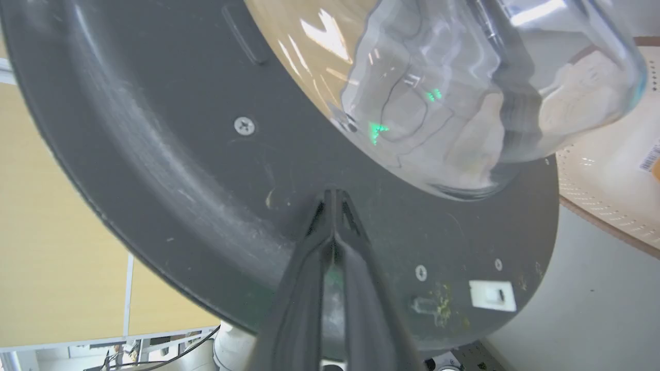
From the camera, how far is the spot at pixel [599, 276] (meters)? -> 0.404 meters
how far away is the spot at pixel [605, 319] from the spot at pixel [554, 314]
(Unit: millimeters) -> 73 millimeters
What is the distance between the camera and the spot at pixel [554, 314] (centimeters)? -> 44.4 centimeters
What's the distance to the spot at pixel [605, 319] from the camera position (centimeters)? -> 38.5 centimeters
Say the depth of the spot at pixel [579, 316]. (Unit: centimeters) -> 41.3 centimeters
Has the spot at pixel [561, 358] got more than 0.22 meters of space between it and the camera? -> Yes
